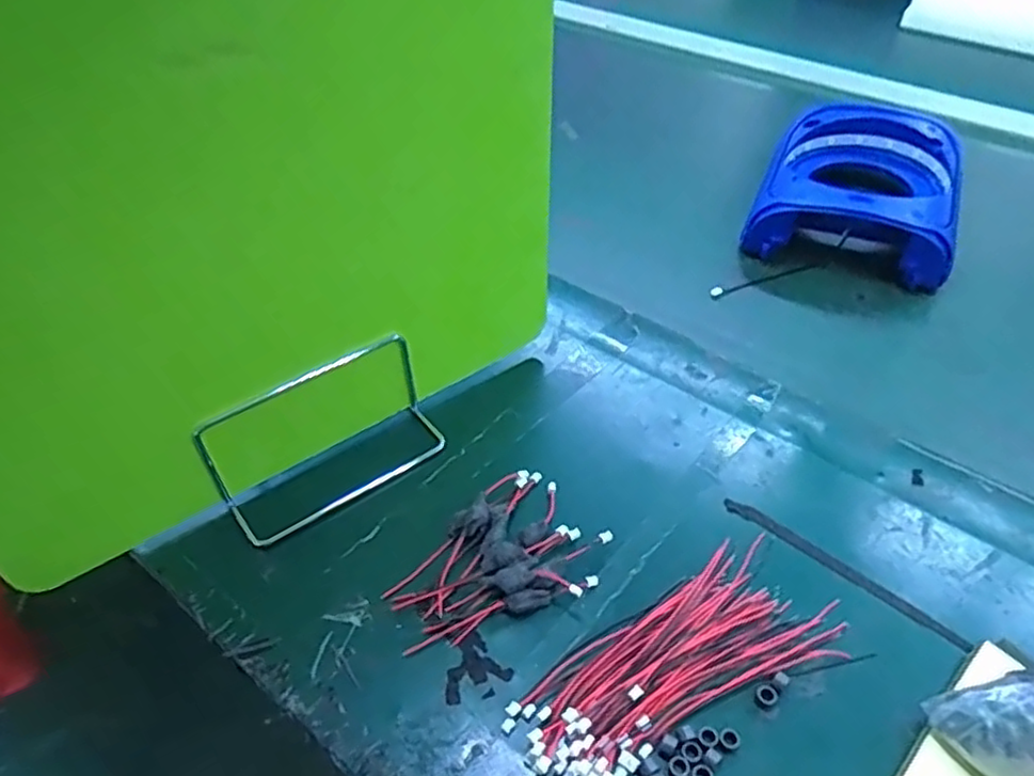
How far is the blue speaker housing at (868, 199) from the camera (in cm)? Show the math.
Endpoints: (750, 207), (955, 251)
Actual size ≈ 19.1 cm
Apparent size = sqrt((955 - 750)^2 + (251 - 207)^2) = 210 px
Focal length ≈ 710 px
Depth = focal length * actual size / apparent size = 710 * 19.1 / 210 = 64.6 cm
